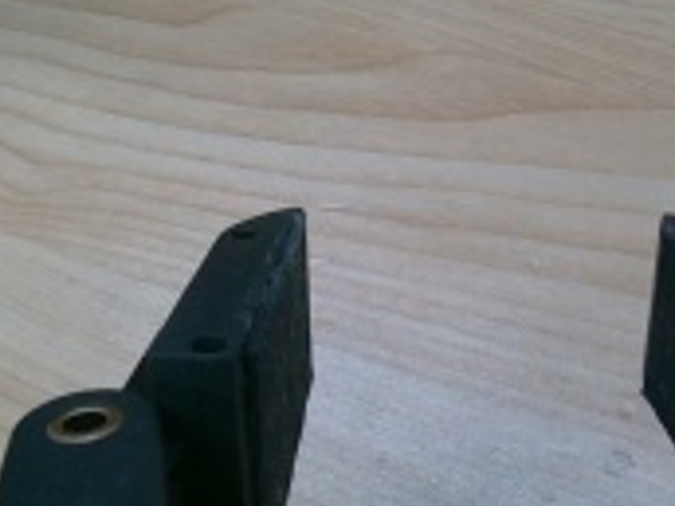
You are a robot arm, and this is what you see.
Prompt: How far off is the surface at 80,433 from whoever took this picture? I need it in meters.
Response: about 0.072 m

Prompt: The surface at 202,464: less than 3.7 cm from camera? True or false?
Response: false

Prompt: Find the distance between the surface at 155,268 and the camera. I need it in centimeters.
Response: about 18.2 cm

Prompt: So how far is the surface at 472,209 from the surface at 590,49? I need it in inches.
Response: about 2.5 in

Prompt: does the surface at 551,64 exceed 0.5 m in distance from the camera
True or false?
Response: false

